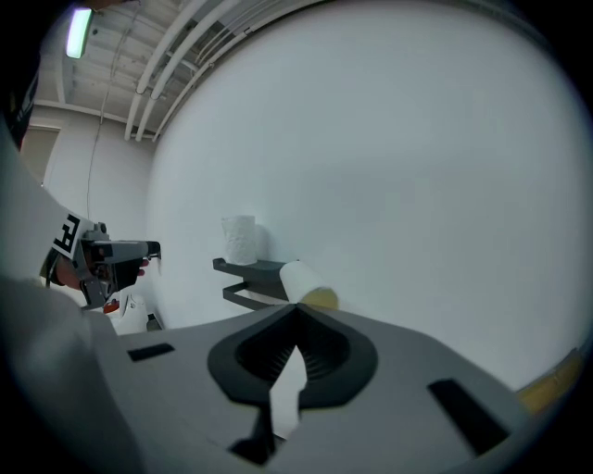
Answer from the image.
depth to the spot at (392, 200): 20.0 cm
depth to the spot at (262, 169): 32.1 cm
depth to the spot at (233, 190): 37.1 cm
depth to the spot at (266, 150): 31.7 cm
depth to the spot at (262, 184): 32.1 cm
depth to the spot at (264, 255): 31.9 cm
